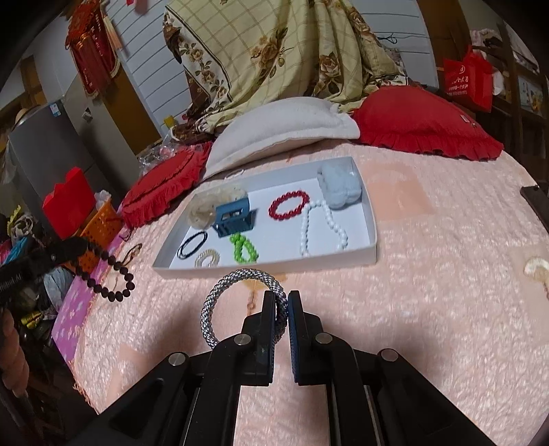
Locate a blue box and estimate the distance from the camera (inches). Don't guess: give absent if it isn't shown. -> (235, 215), 13.5 inches
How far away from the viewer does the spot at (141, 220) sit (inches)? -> About 20.5 inches.
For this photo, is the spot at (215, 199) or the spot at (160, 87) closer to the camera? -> The spot at (215, 199).
